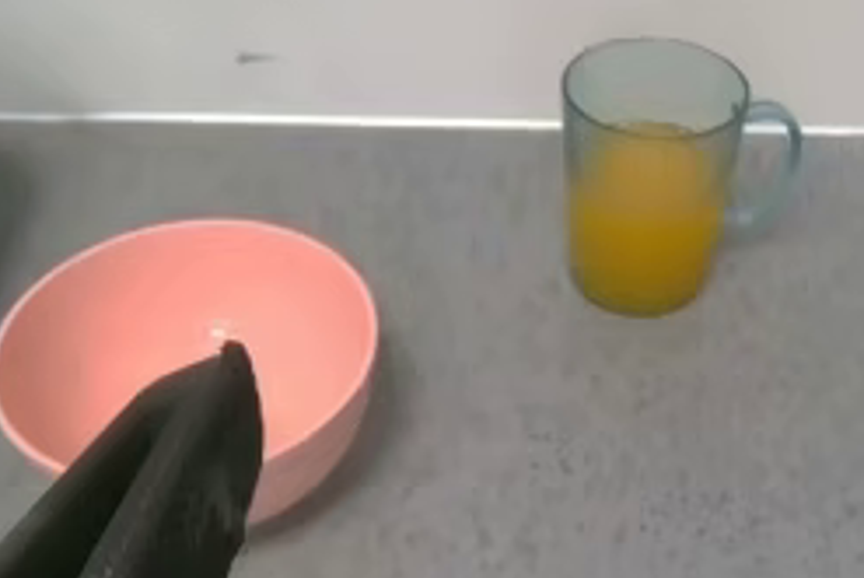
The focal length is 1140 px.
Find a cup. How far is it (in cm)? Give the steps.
Location: (659, 250)
Endpoints: (682, 43), (682, 303)
Apparent size = 303 - 43 = 260 px
True size ≈ 12.5 cm
Depth = focal length · true size / apparent size = 1140 · 12.5 / 260 = 54.8 cm
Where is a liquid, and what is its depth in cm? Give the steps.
Location: (648, 180)
Endpoints: (571, 218), (722, 218)
Apparent size = 722 - 571 = 151 px
True size ≈ 7.0 cm
Depth = focal length · true size / apparent size = 1140 · 7.0 / 151 = 52.8 cm
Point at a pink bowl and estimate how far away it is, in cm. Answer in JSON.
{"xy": [190, 285], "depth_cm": 49.9}
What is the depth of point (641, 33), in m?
0.635
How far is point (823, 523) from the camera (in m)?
0.483
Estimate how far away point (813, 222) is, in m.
0.621
